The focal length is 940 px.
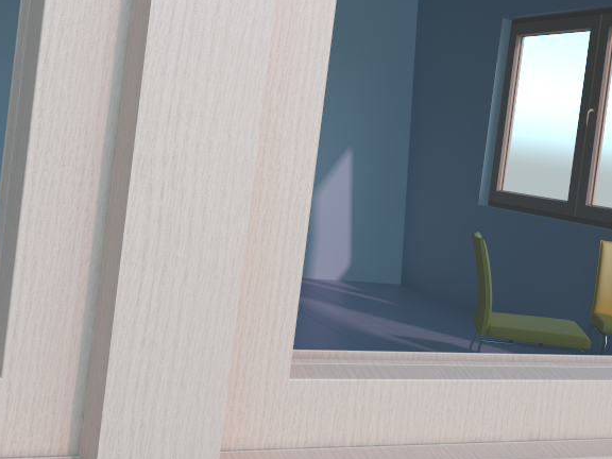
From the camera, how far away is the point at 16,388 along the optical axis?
1.74 feet

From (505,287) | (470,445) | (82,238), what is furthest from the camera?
(505,287)

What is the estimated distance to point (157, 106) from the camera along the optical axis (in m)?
0.51

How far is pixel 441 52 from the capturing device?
22.6 ft

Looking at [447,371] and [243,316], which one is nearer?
[243,316]

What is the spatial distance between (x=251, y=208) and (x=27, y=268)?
0.43 feet

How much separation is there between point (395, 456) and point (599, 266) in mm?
3915

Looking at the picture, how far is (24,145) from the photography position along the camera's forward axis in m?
0.52

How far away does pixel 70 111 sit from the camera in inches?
20.5

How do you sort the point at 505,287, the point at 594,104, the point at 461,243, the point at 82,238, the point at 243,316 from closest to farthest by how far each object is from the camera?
the point at 82,238, the point at 243,316, the point at 594,104, the point at 505,287, the point at 461,243

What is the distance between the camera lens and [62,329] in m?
0.54

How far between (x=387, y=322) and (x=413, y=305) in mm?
782

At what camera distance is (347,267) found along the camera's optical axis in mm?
7038

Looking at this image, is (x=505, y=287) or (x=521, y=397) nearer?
(x=521, y=397)

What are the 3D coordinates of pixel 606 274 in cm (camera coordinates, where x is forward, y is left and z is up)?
(430, -139, -21)

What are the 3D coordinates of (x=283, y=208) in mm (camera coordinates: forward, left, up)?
(578, 14, 13)

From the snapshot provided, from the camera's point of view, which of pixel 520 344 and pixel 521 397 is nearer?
pixel 521 397

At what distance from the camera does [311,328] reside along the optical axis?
506cm

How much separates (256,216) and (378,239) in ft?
21.6

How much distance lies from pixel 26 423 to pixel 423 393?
0.25m

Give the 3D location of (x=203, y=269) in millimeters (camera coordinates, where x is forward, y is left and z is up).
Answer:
(536, 57, -22)

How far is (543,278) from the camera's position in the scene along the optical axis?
562 cm

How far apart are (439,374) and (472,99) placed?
600cm
